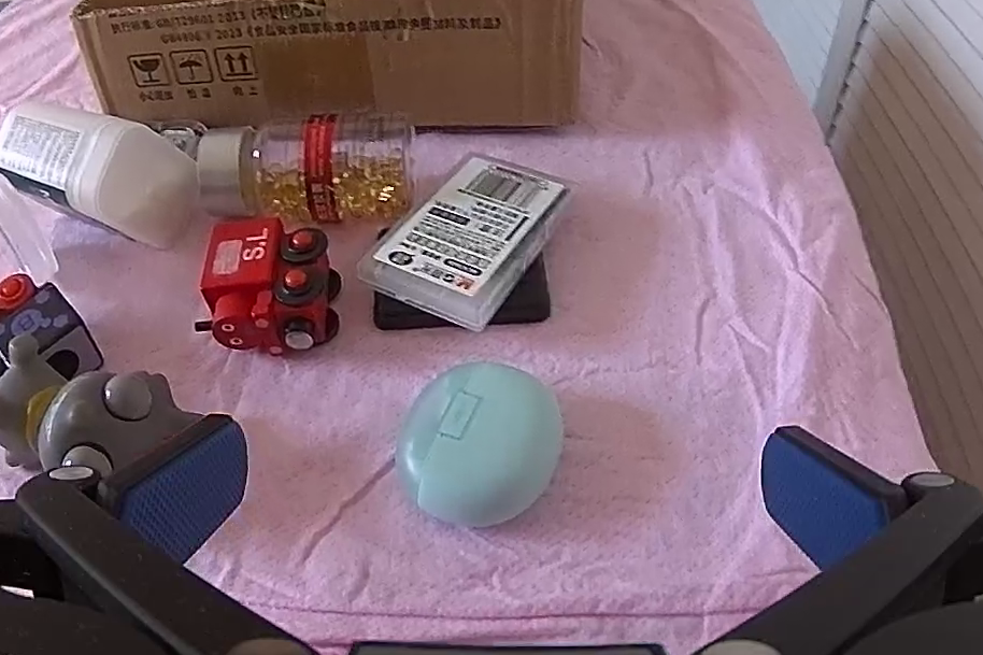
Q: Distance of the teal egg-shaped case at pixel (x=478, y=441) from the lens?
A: About 24.4 centimeters.
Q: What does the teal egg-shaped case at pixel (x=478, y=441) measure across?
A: Probably around 5.2 centimeters.
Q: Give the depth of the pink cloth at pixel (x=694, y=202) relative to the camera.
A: Estimated at 36.2 centimeters.
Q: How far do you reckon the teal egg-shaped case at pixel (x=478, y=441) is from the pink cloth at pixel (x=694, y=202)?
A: It's about 17.1 centimeters.
